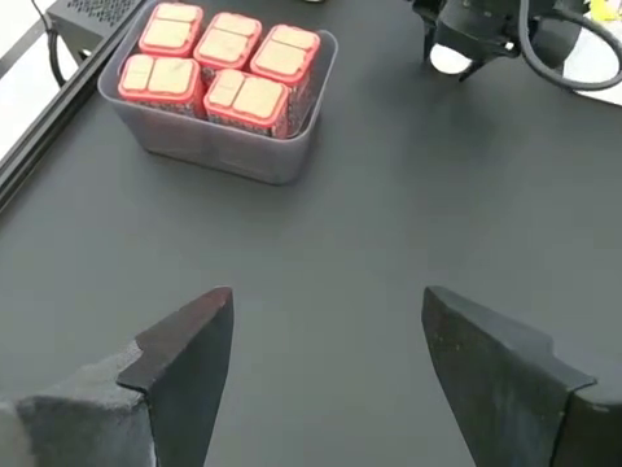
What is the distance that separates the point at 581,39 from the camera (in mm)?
485

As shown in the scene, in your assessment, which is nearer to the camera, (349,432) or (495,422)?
(495,422)

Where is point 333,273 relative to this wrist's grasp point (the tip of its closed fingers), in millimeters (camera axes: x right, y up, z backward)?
(16, -16, -275)

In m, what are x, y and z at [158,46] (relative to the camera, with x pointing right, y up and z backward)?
(-0.139, 0.171, -0.375)

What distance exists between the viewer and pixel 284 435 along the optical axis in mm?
325

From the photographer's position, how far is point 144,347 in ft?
0.234

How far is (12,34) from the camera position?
1.645 metres

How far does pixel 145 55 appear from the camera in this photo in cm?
36.9

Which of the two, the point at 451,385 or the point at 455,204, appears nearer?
the point at 451,385

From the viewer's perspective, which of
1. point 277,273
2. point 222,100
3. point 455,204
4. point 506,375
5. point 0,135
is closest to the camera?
point 506,375

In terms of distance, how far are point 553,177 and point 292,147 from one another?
0.920ft

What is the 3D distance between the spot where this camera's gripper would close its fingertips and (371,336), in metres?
0.266

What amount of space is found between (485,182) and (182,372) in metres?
0.425

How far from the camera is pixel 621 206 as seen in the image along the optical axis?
435 millimetres

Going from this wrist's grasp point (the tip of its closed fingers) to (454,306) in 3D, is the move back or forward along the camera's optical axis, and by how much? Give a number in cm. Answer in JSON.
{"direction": "back", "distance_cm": 1.8}

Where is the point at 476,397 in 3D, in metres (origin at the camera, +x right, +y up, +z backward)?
(0.031, -0.031, -0.081)

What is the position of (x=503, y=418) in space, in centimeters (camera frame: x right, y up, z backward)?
(3.3, -3.2, -7.3)

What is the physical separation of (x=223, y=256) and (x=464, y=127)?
11.56 inches

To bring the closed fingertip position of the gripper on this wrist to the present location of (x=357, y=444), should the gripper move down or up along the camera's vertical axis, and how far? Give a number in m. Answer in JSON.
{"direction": "down", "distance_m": 0.143}

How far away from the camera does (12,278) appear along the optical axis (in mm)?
363

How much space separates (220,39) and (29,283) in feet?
0.927

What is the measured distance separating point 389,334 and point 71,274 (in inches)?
11.38

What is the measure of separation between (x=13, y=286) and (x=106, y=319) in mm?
95

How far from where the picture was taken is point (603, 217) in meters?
0.429

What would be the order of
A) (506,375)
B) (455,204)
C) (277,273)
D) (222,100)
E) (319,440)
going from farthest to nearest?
(455,204) > (277,273) > (222,100) > (319,440) > (506,375)

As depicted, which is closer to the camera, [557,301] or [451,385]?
[451,385]

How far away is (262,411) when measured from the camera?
1.086ft
